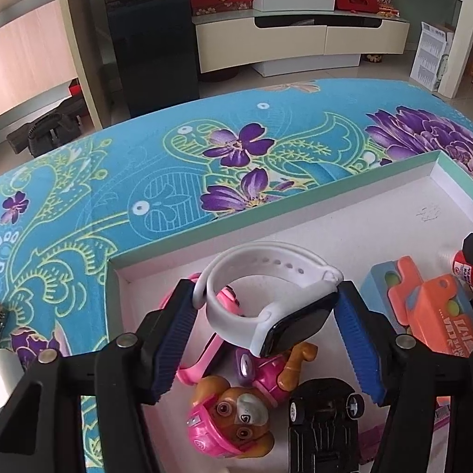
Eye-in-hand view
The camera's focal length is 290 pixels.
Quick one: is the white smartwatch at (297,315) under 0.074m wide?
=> yes
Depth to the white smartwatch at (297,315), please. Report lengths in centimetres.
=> About 9.8cm from the camera.
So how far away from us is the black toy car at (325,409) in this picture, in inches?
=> Looks like 4.2in.
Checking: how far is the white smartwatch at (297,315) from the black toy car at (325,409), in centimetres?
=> Roughly 5.8cm.
